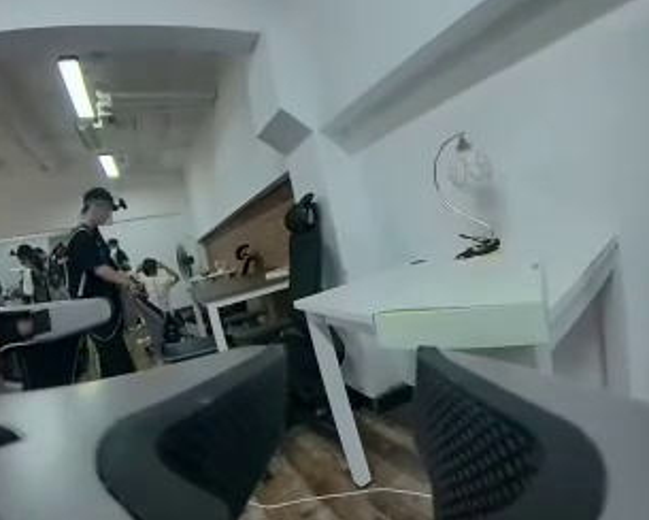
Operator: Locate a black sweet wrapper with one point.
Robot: not in the image
Operator: Locate a thin slab with one point.
Robot: (460, 327)
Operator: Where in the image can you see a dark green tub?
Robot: not visible
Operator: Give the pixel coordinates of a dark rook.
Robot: not visible
